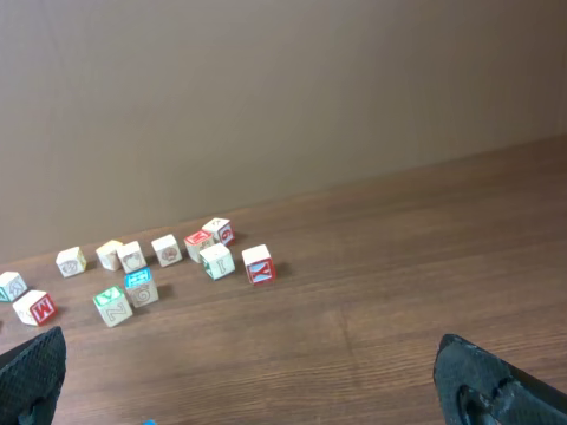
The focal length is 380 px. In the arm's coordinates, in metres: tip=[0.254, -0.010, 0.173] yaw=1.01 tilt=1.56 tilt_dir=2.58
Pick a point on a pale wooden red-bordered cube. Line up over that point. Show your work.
Pale wooden red-bordered cube: pixel (258, 260)
Where the gripper would land: below the image
Gap right in the image ≈ -0.029 m
Gap up in the image ≈ 0.296 m
Image right, in the arm's axes = (cos(yaw), sin(yaw)) = (cos(1.01), sin(1.01)) = (0.532, 0.847)
Image up, in the arm's axes = (-sin(yaw), cos(yaw)) = (-0.847, 0.532)
Move = gap right · image right + gap up · image up = -0.029 · (0.532, 0.847) + 0.296 · (-0.847, 0.532) = (-0.266, 0.133) m
New position = tip + move = (0.254, -0.010) + (-0.266, 0.133) = (-0.012, 0.123) m
Distance to move = √((-0.266)² + 0.133²) = 0.297 m
Lined up before the move (within 0.02 m)? 0.297 ≥ 0.02, so no
